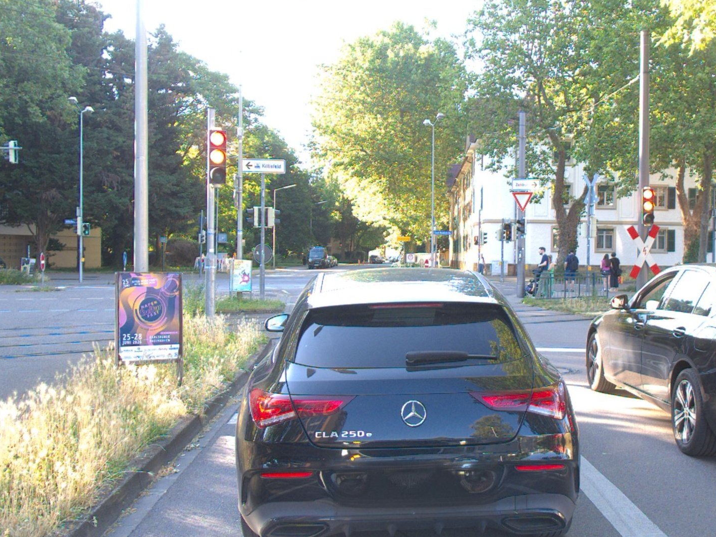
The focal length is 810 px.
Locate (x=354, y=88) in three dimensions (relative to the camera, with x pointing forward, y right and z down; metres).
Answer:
(63.30, -0.27, -13.43)

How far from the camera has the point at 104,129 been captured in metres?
55.5

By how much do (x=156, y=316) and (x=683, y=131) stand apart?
1102 inches

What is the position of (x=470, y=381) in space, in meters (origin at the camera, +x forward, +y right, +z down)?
(3.65, 0.51, 0.48)

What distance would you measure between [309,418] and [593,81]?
3498cm

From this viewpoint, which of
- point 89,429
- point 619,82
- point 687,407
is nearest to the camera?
point 89,429

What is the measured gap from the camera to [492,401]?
360 cm

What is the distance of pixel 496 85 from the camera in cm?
4183

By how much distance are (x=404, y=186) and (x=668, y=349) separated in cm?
5702

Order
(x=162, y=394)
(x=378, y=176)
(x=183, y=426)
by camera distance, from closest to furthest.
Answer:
(x=183, y=426), (x=162, y=394), (x=378, y=176)

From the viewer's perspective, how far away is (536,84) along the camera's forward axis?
1723 inches

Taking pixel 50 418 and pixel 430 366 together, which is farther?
pixel 50 418

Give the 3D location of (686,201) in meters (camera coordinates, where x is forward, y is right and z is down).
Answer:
(47.62, 19.67, -3.82)

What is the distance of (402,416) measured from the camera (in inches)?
141

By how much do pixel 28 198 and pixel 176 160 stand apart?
10650mm

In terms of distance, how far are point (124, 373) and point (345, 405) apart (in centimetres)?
519

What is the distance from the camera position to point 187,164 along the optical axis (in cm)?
7262

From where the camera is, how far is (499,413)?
3577 mm

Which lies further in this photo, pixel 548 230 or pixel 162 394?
pixel 548 230

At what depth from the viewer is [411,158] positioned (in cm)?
6157

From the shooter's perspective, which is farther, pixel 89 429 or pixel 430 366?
pixel 89 429

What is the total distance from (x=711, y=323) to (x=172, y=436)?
422 centimetres

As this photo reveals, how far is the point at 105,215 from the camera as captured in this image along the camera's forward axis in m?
57.4
